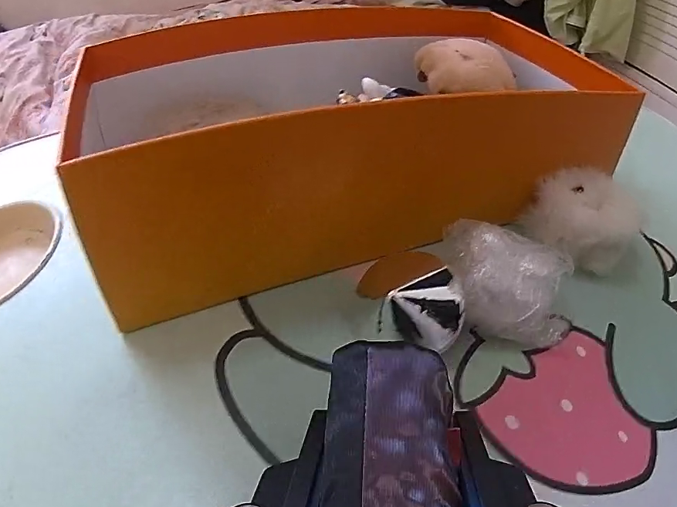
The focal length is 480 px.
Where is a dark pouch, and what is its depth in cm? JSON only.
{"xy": [391, 474], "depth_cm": 8.7}
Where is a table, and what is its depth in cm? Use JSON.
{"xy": [5, 407], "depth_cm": 11.2}
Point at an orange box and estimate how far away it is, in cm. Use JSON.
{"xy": [314, 189], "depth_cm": 13.6}
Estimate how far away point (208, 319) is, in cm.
14.9
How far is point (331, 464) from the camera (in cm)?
9.0
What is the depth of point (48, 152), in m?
0.21
